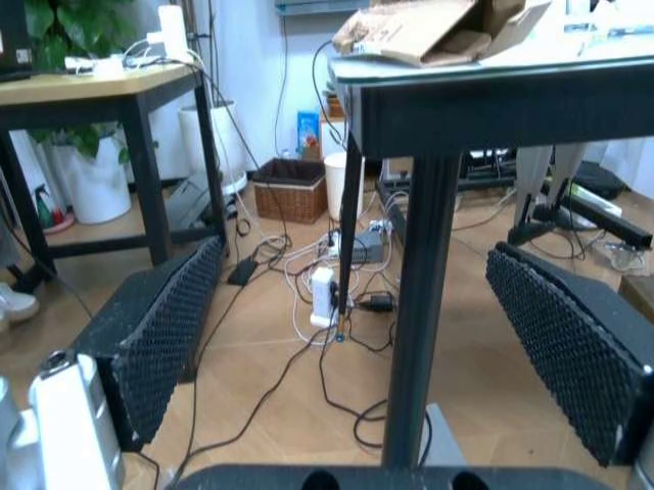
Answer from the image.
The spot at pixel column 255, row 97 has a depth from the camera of 244.9cm.
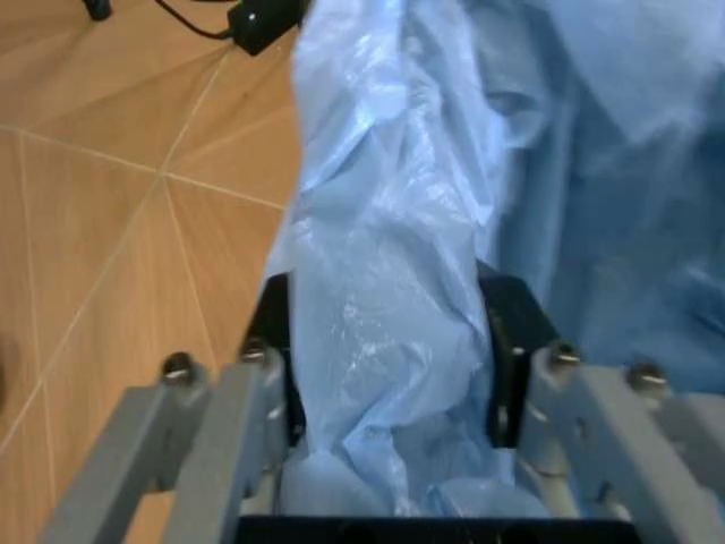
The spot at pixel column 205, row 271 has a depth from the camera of 32.8cm.
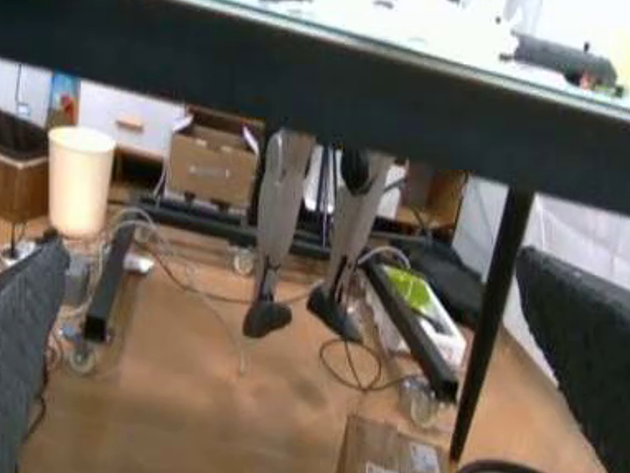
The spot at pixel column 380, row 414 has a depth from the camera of 157.6cm.
